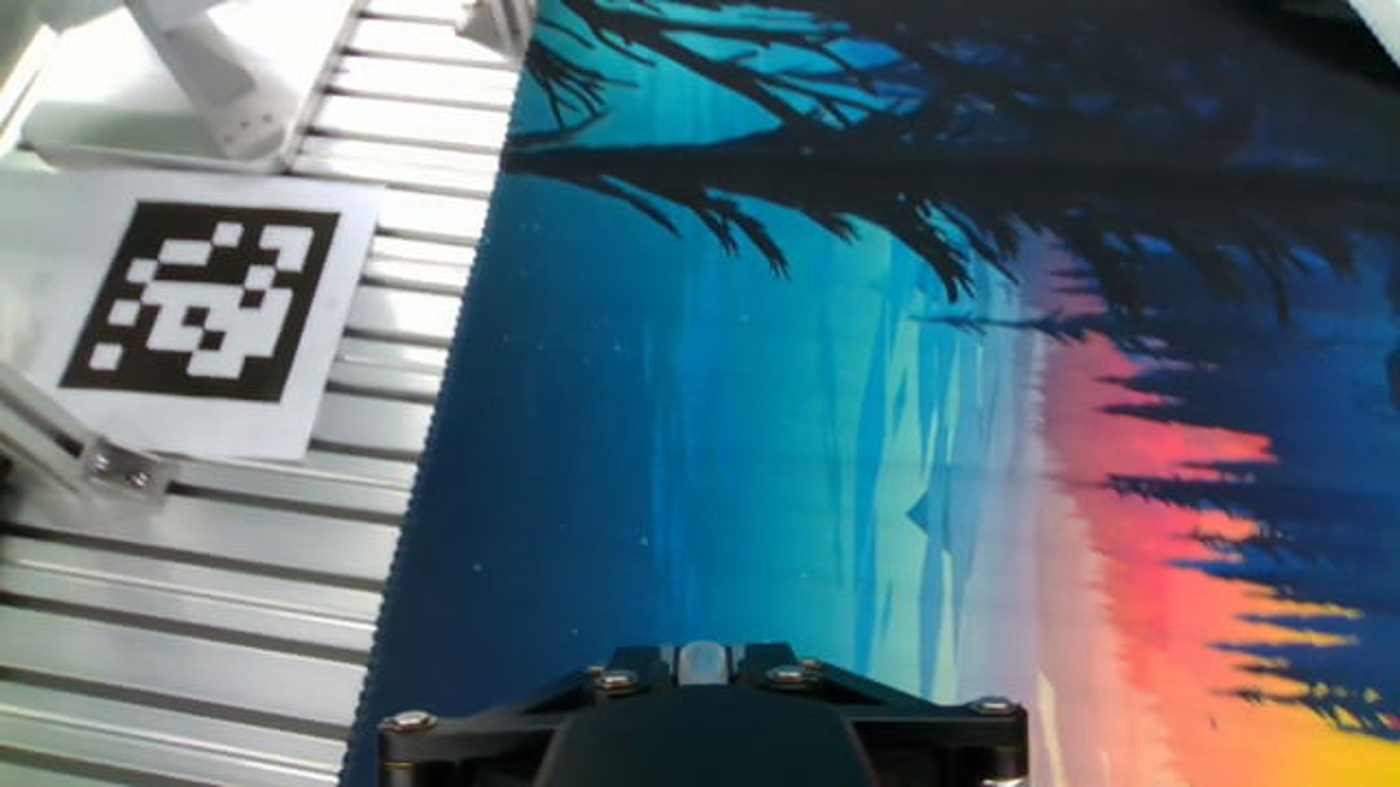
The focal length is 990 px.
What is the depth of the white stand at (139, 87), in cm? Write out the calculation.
Physical span ~ 22.5 cm
Endpoints: (36, 87), (318, 87)
Span in pixels = 318 - 36 = 282 px
Distance from the camera = focal length * physical span / span in pixels = 990 * 22.5 / 282 = 79.0 cm
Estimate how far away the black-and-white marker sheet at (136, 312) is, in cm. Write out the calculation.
Physical span ~ 22.4 cm
Endpoints: (25, 307), (344, 322)
Span in pixels = sqrt((344 - 25)**2 + (322 - 307)**2) = 319 px
Distance from the camera = focal length * physical span / span in pixels = 990 * 22.4 / 319 = 69.5 cm
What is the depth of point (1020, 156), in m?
0.70
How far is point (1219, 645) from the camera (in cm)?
53.5
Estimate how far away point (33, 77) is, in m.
0.78
